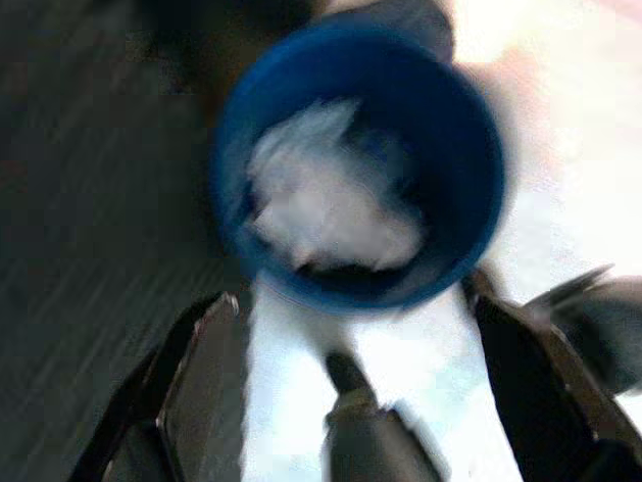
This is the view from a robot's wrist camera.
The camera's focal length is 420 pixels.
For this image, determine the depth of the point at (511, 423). 90 millimeters.
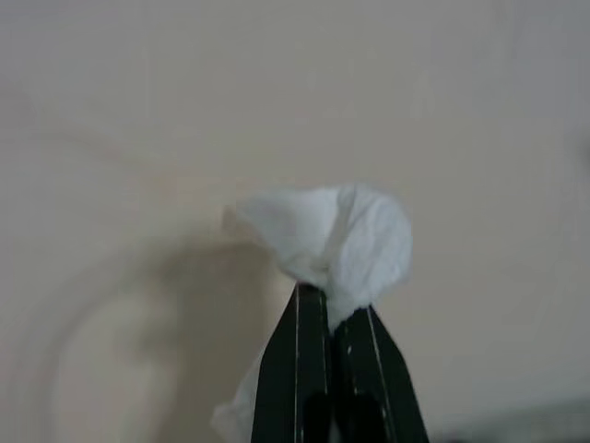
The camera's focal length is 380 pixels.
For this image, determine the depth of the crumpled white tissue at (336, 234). 95 millimeters.
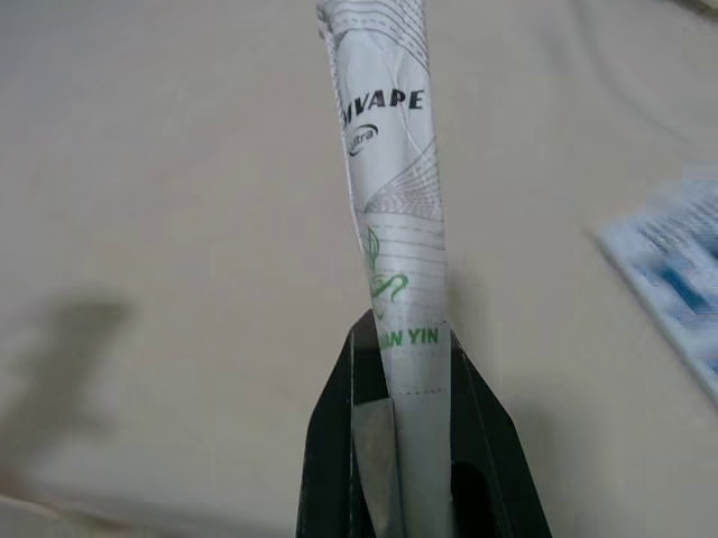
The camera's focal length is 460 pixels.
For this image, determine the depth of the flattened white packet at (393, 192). 72 millimeters.
